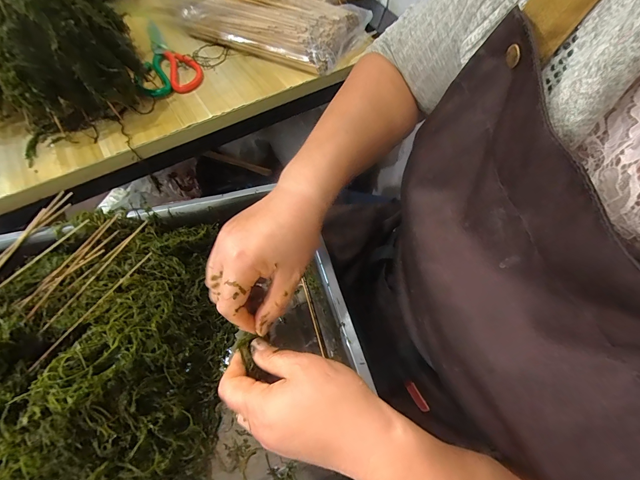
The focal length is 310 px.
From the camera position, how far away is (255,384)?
0.24 metres

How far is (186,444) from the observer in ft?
1.02

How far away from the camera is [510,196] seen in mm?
180

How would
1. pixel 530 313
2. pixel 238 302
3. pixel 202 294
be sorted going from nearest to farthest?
pixel 530 313 < pixel 238 302 < pixel 202 294

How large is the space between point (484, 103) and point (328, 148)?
132 mm

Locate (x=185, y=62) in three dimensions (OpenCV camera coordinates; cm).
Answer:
(-25.0, -33.0, 57.3)

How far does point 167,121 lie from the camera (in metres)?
0.49

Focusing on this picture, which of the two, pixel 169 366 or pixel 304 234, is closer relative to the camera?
pixel 304 234

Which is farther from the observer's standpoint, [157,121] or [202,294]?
[157,121]

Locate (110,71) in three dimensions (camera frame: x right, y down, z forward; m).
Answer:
(-0.289, -0.232, 0.423)

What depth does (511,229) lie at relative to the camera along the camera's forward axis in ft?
0.61

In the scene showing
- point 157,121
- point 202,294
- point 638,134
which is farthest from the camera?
point 157,121

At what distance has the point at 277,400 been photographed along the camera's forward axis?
0.22 metres

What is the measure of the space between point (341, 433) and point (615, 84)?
0.791ft

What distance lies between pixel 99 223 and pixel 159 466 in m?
0.29

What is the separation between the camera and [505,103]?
7.52 inches

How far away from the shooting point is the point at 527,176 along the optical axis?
6.38 inches

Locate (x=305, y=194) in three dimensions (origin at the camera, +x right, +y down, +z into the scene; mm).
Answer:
(-13, -40, 269)

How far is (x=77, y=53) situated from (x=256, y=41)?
0.29m

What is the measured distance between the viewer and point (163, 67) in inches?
22.70

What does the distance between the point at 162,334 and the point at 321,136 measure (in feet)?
0.88

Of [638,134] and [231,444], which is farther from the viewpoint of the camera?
[231,444]
